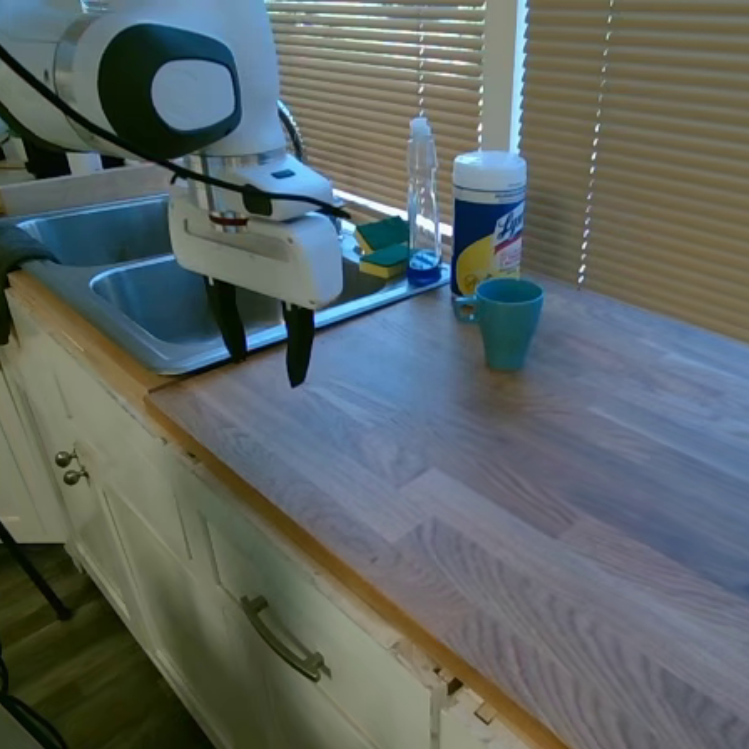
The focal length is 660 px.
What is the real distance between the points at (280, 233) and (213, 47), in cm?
13.9
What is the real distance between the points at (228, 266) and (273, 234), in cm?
8.2
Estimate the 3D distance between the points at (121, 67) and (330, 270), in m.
0.207
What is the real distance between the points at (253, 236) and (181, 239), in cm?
10.6
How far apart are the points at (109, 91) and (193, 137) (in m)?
0.058
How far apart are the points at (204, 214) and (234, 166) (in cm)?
8.7
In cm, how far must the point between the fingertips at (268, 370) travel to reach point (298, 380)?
4.8
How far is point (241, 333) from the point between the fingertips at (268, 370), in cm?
5.0
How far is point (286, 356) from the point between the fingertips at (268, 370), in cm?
5.5
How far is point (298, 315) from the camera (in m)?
0.604
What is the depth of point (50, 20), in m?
0.457
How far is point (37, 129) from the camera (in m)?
0.487
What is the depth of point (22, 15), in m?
0.464
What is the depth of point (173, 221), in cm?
63.4
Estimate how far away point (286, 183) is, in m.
0.538
